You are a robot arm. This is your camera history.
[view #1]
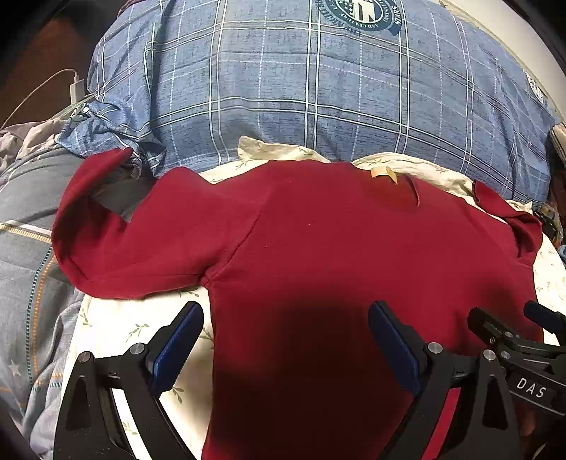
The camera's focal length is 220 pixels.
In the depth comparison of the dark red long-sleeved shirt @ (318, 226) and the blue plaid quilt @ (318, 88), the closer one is the dark red long-sleeved shirt.
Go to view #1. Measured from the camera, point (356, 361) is 115 mm away.
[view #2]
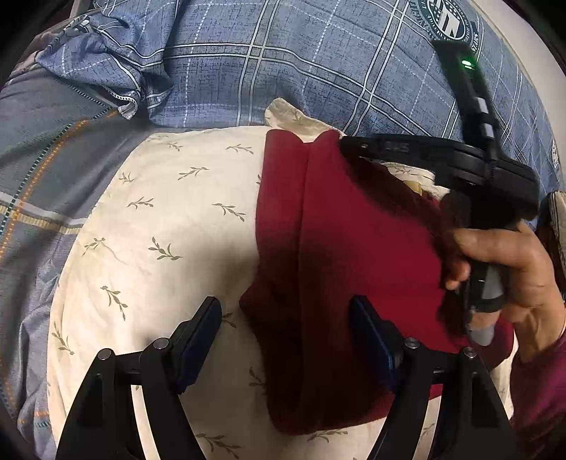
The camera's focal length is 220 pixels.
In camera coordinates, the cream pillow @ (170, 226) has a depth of 133 mm.
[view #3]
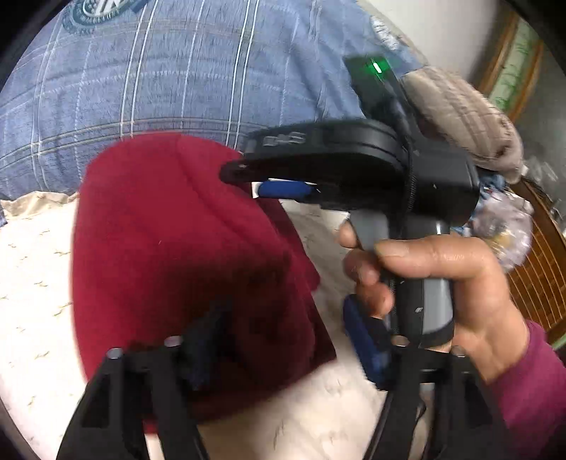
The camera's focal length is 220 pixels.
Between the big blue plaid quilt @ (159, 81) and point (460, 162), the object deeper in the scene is the big blue plaid quilt @ (159, 81).
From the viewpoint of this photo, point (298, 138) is 92 mm away.
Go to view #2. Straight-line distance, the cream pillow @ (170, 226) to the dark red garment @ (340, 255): 111 mm.
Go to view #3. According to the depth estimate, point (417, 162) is 77 mm from the camera.
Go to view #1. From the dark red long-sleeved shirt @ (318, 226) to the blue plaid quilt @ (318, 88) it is 223 mm.
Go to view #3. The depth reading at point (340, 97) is 336 mm.
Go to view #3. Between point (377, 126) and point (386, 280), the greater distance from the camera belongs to point (386, 280).
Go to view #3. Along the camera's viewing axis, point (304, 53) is 253 mm out.
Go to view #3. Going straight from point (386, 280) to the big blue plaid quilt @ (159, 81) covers 320 mm.
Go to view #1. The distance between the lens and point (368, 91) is 259 mm.
